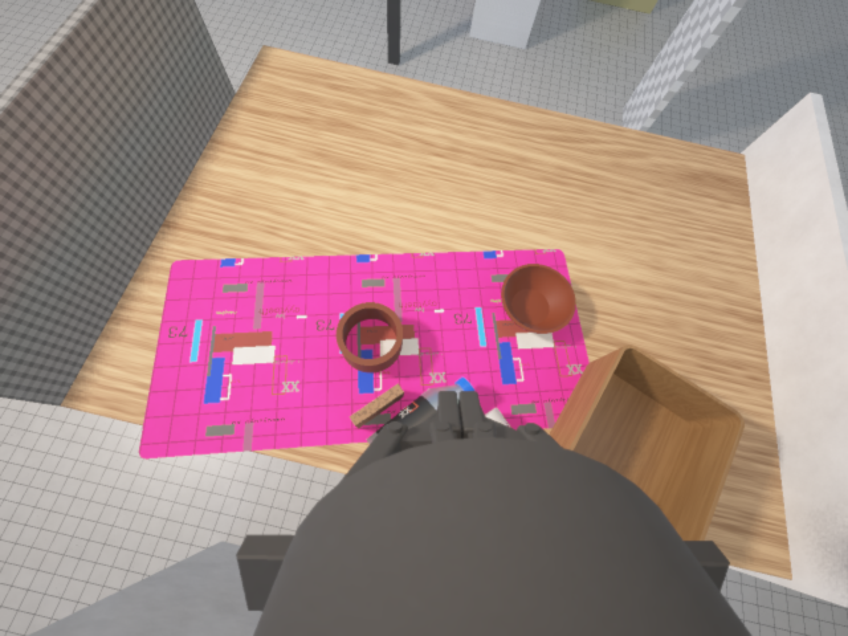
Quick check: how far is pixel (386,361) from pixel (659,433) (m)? 0.413 meters
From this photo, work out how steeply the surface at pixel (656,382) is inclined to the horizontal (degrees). 90°
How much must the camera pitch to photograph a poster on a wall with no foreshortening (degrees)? 69°
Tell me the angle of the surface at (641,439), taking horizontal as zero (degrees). 0°
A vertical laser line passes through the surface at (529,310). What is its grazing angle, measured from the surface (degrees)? 90°
